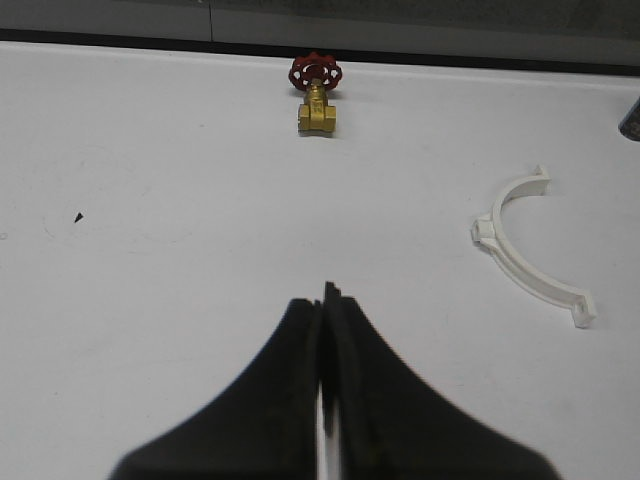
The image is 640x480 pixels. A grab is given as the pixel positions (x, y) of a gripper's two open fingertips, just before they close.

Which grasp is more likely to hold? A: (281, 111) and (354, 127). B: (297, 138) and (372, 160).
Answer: A

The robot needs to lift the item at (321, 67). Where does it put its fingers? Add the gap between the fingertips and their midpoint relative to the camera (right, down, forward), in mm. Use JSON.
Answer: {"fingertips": [[293, 98], [336, 102]], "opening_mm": 42, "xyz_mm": [-6, -114, 474]}

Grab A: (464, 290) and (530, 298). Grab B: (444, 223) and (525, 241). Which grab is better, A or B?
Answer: B

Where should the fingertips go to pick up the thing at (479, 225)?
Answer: [[460, 232], [509, 237]]

